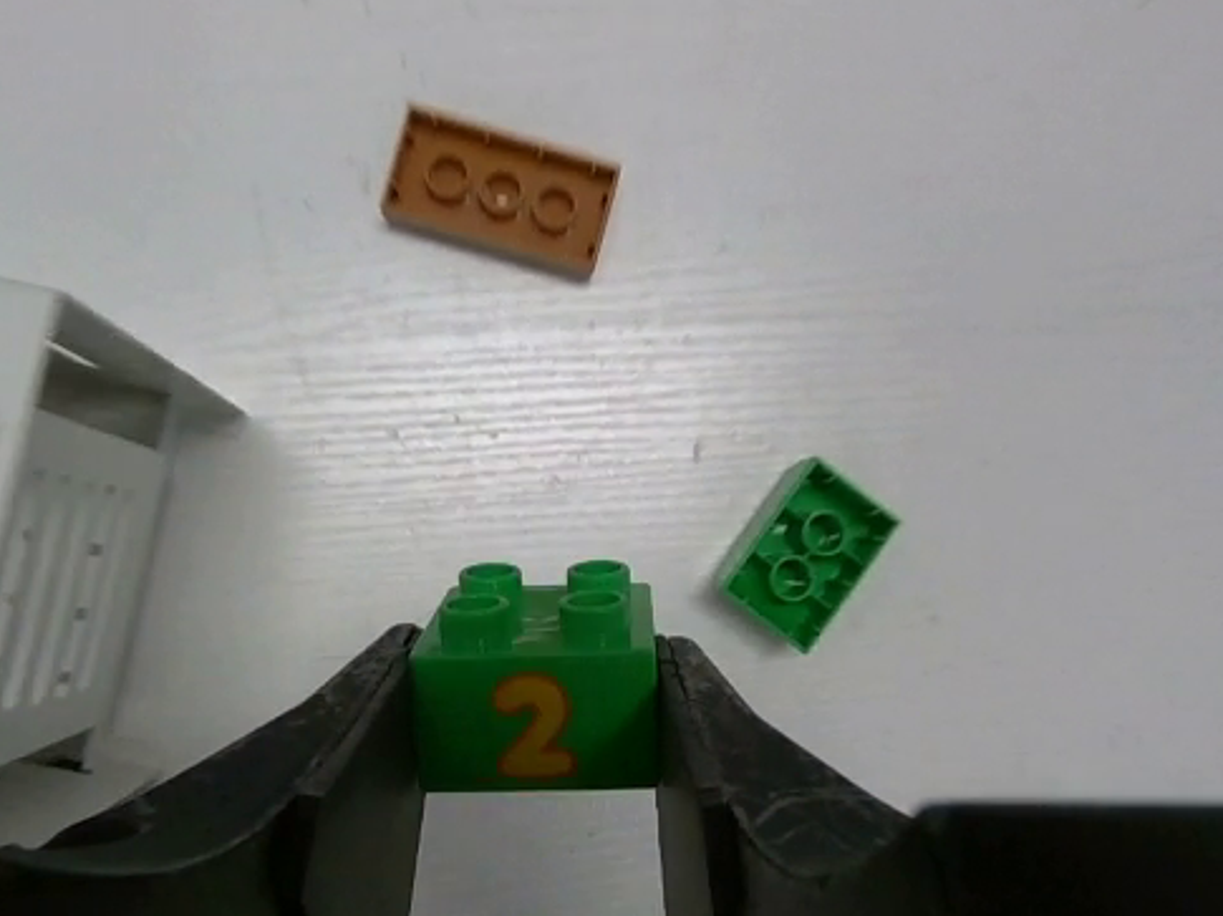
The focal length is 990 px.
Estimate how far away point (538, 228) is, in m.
0.291
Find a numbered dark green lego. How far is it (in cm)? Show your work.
Pixel: (533, 675)
Edge pixels: (414, 675), (656, 675)
Size in the image = 656 - 414 = 242 px
Actual size ≈ 3.1 cm
Distance = focal length · actual size / size in the image = 990 · 3.1 / 242 = 12.7 cm
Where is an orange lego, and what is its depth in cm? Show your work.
Pixel: (472, 182)
Edge pixels: (393, 161), (606, 223)
Size in the image = √((606 - 393)² + (223 - 161)²) = 222 px
Actual size ≈ 6.4 cm
Distance = focal length · actual size / size in the image = 990 · 6.4 / 222 = 28.5 cm
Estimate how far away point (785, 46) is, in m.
0.307
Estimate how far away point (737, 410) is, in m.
0.304
